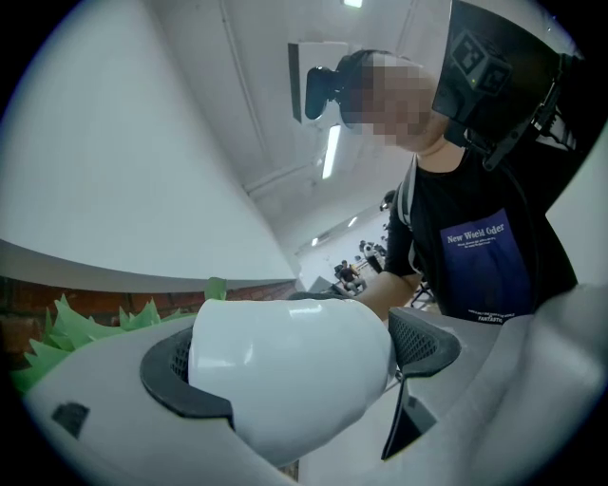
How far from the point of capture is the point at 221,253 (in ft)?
1.36

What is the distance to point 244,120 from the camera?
1300 mm

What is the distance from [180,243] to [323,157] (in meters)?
2.37

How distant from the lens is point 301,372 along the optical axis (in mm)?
43

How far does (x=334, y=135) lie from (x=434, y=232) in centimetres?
227.2

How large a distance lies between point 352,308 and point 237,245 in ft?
2.07

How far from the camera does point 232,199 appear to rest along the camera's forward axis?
2.723 feet

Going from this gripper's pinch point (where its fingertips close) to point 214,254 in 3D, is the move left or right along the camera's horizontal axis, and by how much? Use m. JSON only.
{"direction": "left", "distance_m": 0.284}

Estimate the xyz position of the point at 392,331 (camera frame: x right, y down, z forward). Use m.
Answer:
(0.051, 0.055, 0.073)

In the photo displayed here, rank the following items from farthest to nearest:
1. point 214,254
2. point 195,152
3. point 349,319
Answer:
point 195,152 > point 214,254 > point 349,319

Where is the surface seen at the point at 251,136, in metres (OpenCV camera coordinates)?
(-0.756, -1.377, 1.540)

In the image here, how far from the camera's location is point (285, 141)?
6.170 feet

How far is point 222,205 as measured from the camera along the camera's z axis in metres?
0.62

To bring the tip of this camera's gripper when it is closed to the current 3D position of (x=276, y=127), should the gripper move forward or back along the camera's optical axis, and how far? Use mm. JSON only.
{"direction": "forward", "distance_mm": 1495}

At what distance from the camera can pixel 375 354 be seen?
5.5cm

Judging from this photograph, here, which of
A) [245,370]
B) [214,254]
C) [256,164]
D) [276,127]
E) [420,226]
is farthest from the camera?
[256,164]

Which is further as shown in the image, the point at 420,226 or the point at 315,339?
the point at 420,226

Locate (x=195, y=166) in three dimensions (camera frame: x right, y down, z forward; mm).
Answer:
(-450, -298, 439)

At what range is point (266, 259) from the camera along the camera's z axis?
40.34 inches

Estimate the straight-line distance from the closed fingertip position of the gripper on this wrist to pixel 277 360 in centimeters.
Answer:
6.9

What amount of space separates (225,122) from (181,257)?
183.4cm

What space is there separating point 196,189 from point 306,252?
360.8 centimetres

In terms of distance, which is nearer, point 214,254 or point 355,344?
point 355,344

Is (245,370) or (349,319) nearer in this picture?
(245,370)

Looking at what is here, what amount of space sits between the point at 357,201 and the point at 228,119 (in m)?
3.32

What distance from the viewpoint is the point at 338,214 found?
362.6 centimetres

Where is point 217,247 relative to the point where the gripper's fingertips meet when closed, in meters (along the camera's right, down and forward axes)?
(-0.297, -0.037, 0.294)
